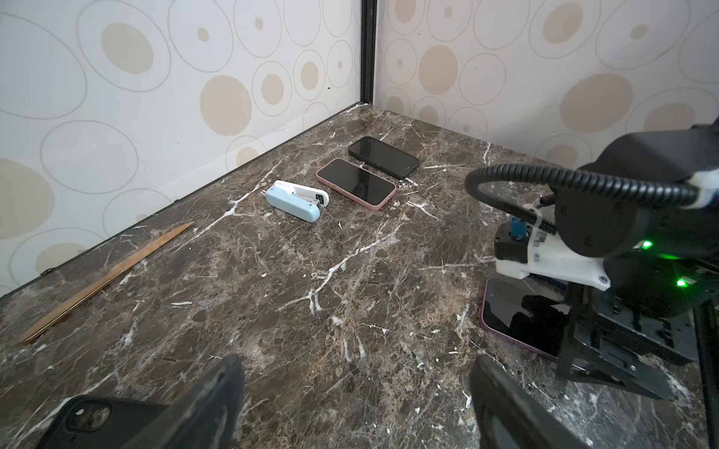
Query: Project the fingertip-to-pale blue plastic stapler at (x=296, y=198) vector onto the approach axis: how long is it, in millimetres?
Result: 326 mm
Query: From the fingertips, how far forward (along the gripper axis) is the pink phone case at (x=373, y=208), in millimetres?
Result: 337 mm
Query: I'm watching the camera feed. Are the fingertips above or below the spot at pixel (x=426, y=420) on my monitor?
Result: above
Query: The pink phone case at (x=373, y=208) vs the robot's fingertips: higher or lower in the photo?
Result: higher
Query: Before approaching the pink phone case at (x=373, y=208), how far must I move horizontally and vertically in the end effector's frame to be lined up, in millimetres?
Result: right by 35 mm / down by 83 mm
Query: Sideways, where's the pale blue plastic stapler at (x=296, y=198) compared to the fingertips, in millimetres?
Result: left by 93 mm
